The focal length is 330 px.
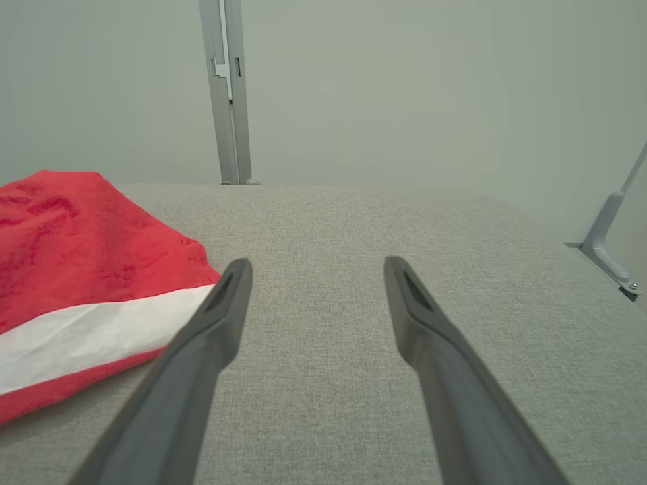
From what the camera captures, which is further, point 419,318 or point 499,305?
point 499,305

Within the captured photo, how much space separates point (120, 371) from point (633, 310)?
409 mm

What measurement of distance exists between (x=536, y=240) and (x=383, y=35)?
407 millimetres

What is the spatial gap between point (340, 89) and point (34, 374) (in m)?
0.574

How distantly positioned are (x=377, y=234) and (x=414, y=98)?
1.261ft

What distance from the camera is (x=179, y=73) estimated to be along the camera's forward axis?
21.44 inches

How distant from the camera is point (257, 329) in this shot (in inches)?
9.33

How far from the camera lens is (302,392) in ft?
0.670

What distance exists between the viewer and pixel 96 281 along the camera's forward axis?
0.203m

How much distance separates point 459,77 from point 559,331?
517 millimetres

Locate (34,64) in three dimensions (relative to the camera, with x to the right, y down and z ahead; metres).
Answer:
(-0.511, -0.316, 0.536)

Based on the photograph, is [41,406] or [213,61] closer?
[41,406]

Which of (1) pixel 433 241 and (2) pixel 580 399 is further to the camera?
(1) pixel 433 241

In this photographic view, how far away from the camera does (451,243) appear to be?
1.179ft

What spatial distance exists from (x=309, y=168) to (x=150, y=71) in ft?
1.063

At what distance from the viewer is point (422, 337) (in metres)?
0.083

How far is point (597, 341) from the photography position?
262mm

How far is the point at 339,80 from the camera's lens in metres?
0.578

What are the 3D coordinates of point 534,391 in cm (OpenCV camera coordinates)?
(13.7, 9.7, 22.1)

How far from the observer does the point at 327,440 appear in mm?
183

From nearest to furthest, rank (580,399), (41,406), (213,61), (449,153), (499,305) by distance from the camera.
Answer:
(41,406) → (580,399) → (499,305) → (213,61) → (449,153)

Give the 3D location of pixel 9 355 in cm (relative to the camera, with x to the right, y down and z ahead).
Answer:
(-17.1, 6.2, 16.6)

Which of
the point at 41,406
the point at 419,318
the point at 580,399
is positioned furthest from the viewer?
the point at 580,399
